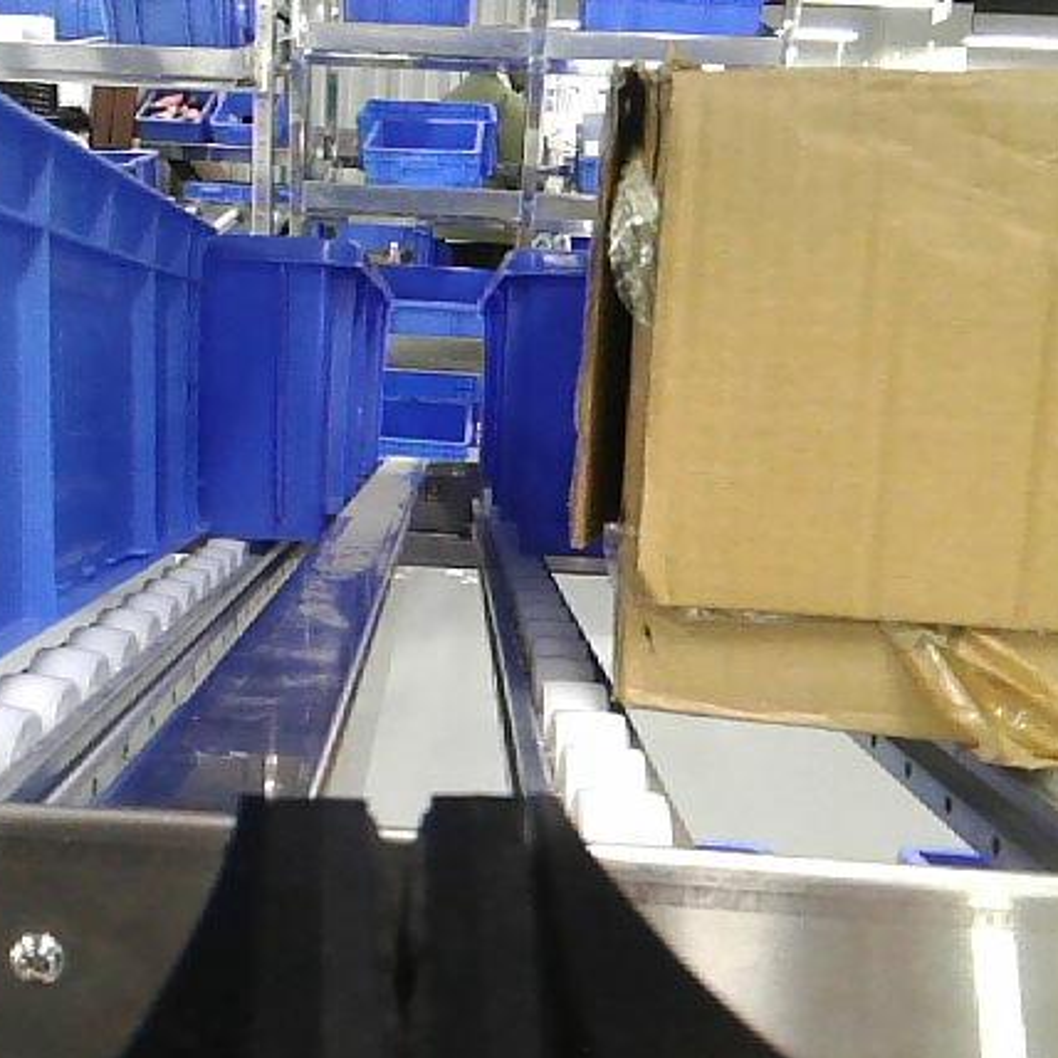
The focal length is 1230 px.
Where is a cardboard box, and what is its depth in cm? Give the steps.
Pixel: (896, 406)
Edge pixels: (881, 72), (881, 730)
Size in the image = 730 - 72 = 658 px
True size ≈ 18.7 cm
Distance from the camera = focal length × true size / size in the image = 1230 × 18.7 / 658 = 35.0 cm
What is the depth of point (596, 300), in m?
0.383
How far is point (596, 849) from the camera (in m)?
0.238
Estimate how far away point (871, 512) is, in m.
0.348
